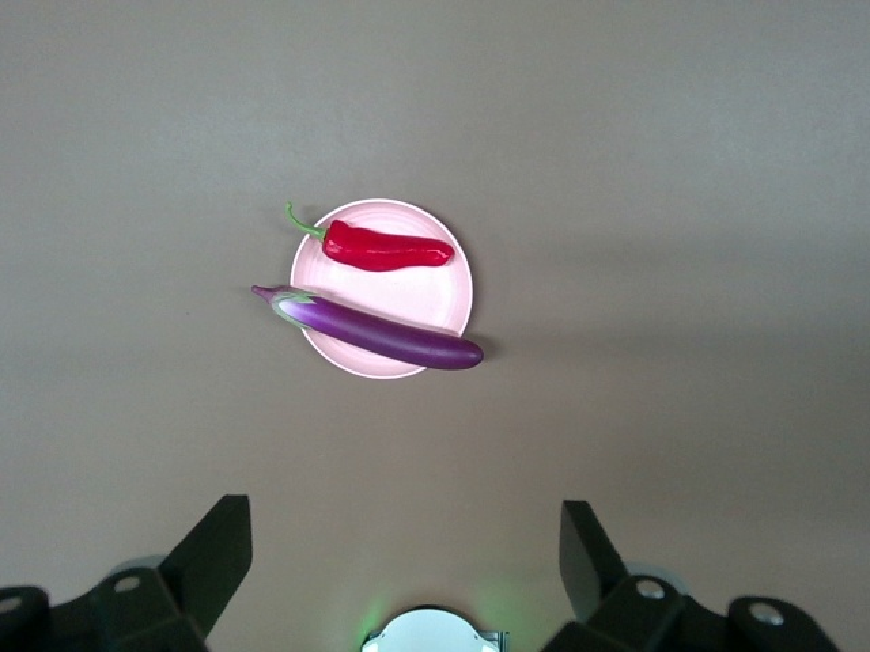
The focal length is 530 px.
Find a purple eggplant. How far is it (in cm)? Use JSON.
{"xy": [422, 347], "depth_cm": 54.7}
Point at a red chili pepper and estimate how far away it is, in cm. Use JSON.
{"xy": [370, 250], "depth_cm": 54.3}
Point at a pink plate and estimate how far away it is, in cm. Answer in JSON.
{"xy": [430, 298], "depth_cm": 58.8}
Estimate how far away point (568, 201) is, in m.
0.562
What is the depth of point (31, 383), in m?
0.639
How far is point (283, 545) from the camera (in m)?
0.686
